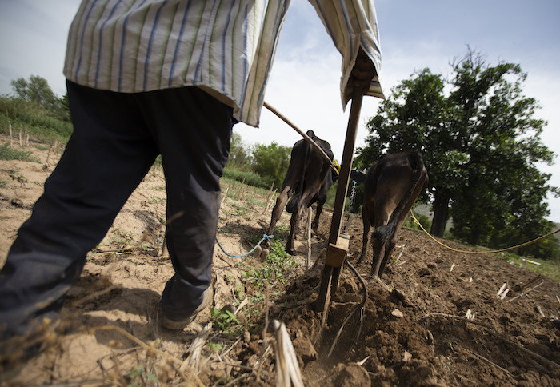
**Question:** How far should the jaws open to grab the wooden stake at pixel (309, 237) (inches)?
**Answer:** About 1.1 in, judging by the image.

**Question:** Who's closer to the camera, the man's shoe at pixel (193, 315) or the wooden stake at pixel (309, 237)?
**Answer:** The nearer one is the man's shoe.

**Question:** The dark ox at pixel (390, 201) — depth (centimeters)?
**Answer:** It's roughly 231.8 cm from the lens.

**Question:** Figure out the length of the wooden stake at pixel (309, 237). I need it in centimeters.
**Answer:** I'd put the wooden stake at pixel (309, 237) at 50.1 cm.

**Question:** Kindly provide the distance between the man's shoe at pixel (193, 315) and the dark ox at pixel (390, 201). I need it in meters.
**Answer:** Roughly 1.725 m.

